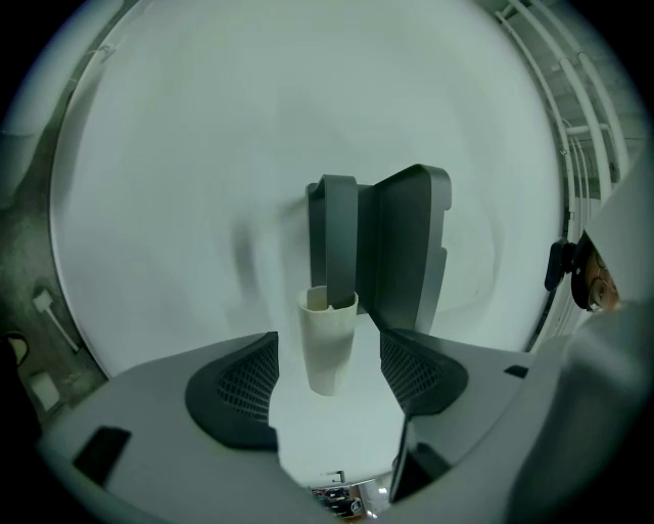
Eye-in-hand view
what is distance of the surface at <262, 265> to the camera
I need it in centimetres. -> 17 centimetres
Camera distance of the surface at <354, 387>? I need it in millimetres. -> 258 millimetres
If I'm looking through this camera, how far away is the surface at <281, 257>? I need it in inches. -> 7 inches
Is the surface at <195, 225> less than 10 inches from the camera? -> Yes
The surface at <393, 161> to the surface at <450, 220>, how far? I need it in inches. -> 5 inches
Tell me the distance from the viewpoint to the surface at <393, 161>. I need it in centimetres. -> 17 centimetres
